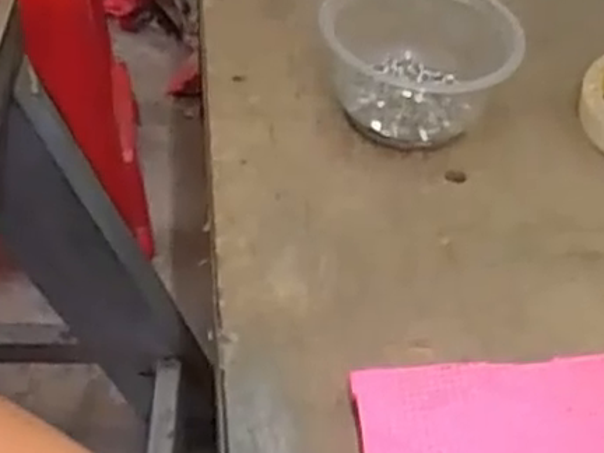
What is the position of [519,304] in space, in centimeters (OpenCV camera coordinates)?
(11.2, 3.9, 47.8)

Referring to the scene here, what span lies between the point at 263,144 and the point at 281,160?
0.051 ft

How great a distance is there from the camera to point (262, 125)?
56.2cm

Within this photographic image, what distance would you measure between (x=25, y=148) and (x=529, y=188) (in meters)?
0.438

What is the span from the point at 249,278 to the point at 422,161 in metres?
0.132

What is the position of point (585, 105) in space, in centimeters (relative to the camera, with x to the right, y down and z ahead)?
(17.3, -7.4, 56.2)

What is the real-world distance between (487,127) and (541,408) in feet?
0.642

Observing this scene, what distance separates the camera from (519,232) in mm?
511

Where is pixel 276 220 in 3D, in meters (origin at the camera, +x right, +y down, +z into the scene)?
(-0.013, -0.004, 0.514)

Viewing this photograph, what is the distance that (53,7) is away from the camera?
1093 mm

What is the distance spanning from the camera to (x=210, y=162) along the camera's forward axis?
545mm

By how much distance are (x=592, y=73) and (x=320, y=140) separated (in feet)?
0.568

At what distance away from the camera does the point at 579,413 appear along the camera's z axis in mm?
429

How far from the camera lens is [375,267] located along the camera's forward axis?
489mm

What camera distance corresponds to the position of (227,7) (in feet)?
2.061

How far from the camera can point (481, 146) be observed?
554 millimetres

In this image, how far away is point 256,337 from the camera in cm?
46.4
